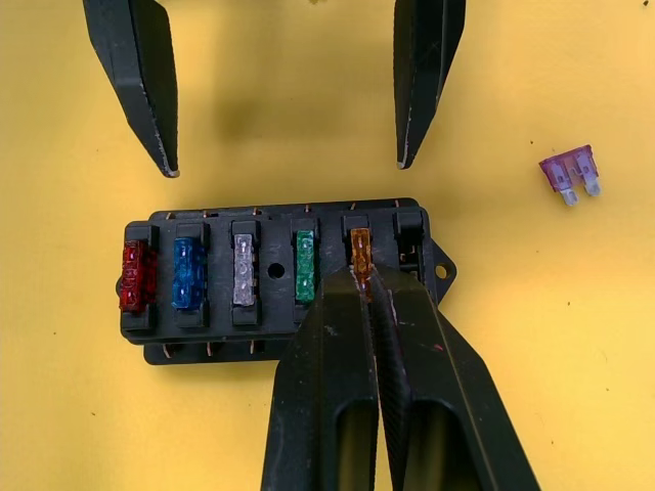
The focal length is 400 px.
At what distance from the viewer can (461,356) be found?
2.62 inches

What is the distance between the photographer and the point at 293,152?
0.488ft

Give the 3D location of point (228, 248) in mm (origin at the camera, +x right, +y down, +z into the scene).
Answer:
(-28, 1, 116)

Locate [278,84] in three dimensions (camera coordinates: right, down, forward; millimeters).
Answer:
(-18, -62, 154)

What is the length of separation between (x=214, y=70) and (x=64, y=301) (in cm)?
10.1

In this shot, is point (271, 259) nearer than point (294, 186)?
Yes

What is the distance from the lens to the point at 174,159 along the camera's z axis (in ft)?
0.410

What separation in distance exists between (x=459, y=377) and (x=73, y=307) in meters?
0.132

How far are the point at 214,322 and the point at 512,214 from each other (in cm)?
10.8

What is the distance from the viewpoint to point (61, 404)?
0.131m

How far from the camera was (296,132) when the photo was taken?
150 mm

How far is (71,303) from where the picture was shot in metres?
0.138

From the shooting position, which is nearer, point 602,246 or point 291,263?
point 291,263

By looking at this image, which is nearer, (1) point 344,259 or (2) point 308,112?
(1) point 344,259

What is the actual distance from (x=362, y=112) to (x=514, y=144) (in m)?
0.058

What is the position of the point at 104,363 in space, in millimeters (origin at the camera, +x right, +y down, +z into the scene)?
(-75, 40, 134)

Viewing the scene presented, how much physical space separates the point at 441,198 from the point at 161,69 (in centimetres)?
10.1

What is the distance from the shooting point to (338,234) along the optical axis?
0.115m

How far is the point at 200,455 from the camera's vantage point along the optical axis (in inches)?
5.05

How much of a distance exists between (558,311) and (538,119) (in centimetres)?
7.2

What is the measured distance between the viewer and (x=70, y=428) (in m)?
0.130
